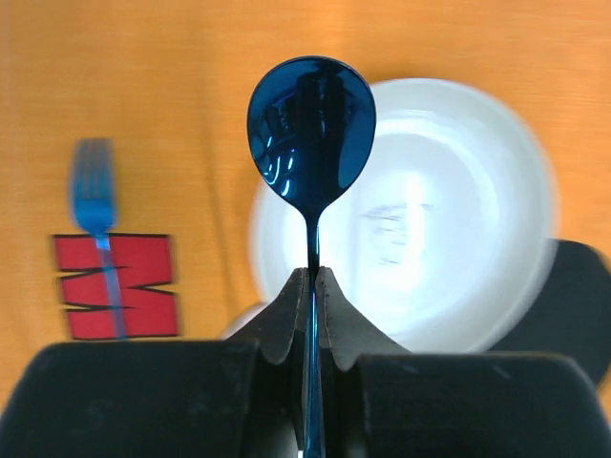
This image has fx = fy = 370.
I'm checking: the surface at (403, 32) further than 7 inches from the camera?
yep
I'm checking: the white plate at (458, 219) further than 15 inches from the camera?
nope
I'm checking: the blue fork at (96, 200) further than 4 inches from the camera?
yep
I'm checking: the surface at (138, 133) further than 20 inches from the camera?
nope
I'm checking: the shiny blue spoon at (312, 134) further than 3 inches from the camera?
yep
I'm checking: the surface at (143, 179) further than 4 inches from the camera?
yep
